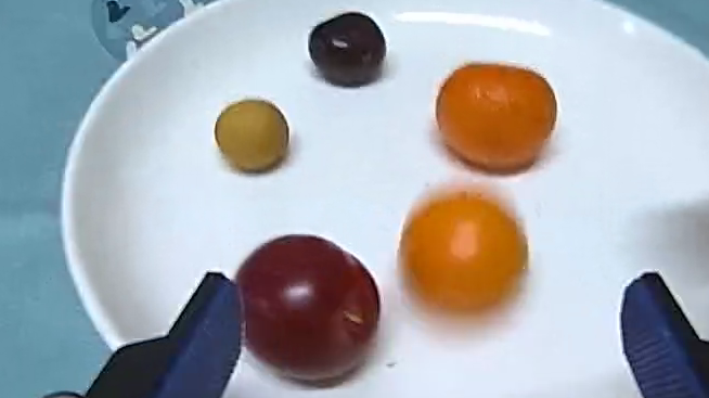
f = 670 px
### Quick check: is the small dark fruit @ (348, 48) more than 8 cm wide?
no

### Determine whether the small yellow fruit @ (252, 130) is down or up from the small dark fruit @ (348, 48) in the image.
down

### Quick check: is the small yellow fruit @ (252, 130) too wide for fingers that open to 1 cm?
yes

